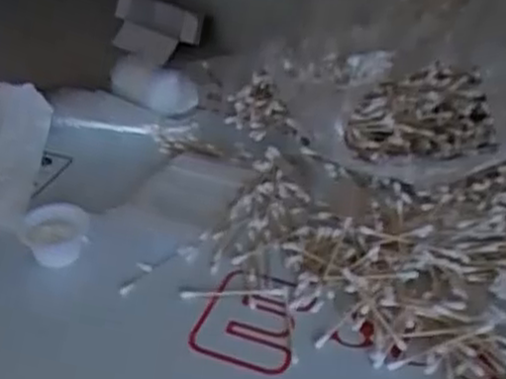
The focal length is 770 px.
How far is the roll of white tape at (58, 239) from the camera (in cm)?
60.0
